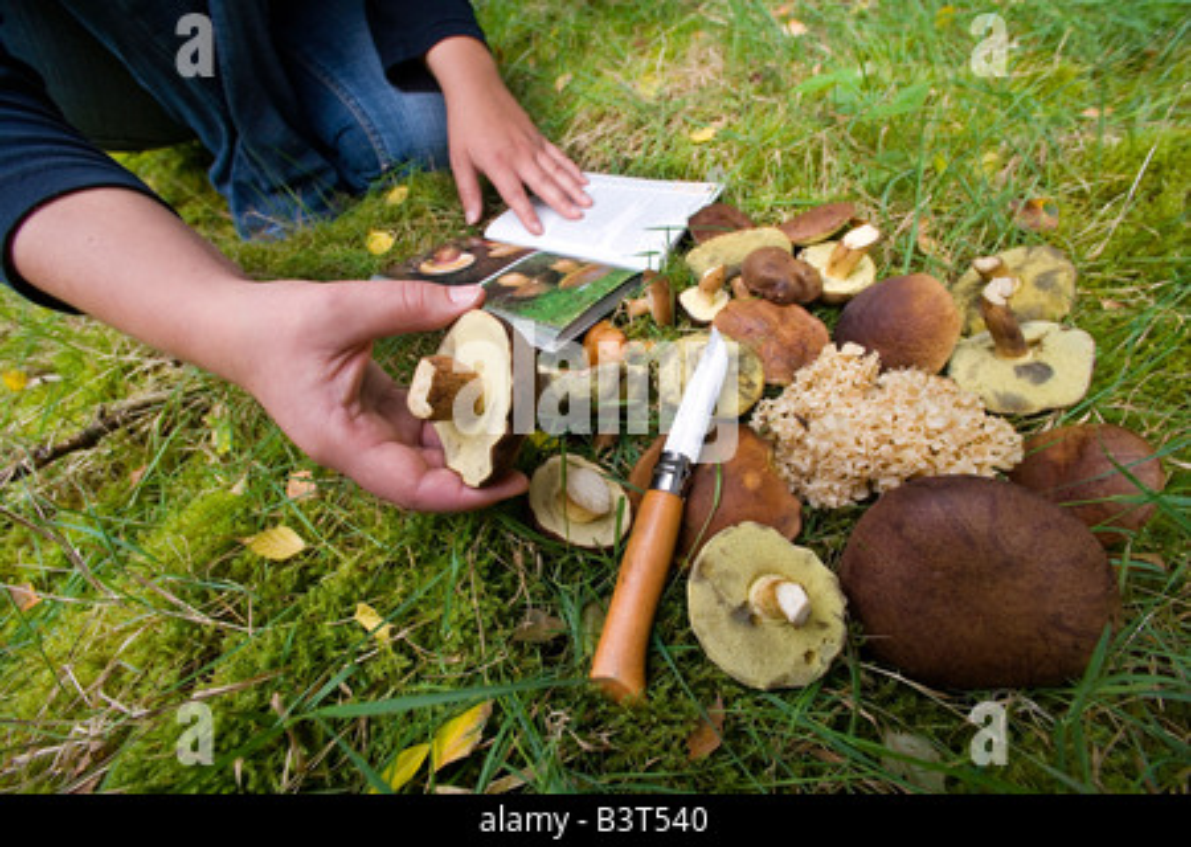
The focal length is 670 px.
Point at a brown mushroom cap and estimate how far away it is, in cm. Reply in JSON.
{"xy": [977, 583], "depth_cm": 30.7}
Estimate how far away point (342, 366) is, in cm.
38.9
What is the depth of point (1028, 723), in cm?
32.6
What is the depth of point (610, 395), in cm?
43.1
